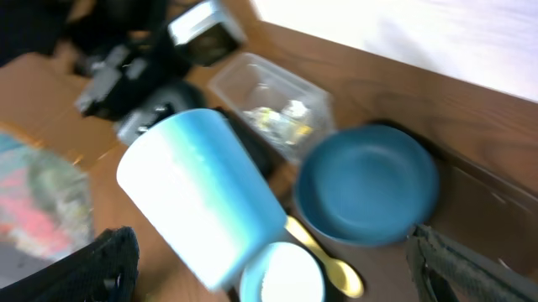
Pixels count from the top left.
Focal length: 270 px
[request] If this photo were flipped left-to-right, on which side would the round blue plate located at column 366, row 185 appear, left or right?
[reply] Left
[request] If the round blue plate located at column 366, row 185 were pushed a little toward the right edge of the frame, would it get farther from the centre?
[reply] Yes
